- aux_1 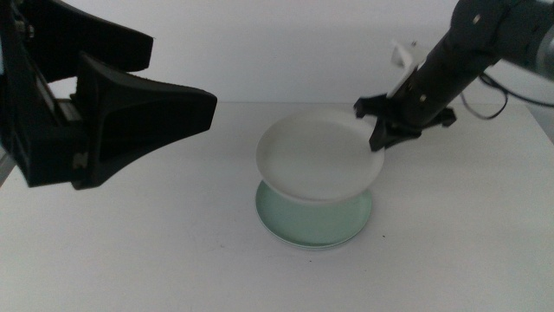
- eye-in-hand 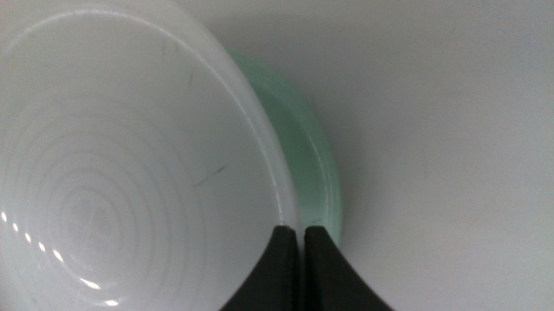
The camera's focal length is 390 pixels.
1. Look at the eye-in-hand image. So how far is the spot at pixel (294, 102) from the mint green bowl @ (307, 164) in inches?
1.5 inches
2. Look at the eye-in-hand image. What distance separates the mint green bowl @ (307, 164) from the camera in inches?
8.9 inches
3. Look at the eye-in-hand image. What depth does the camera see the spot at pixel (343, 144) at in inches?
9.1 inches
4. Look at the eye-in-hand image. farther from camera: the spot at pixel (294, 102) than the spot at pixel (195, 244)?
yes
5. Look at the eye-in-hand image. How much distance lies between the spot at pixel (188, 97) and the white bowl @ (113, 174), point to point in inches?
1.5 inches
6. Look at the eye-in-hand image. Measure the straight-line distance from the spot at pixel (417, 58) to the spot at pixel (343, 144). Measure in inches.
2.4 inches
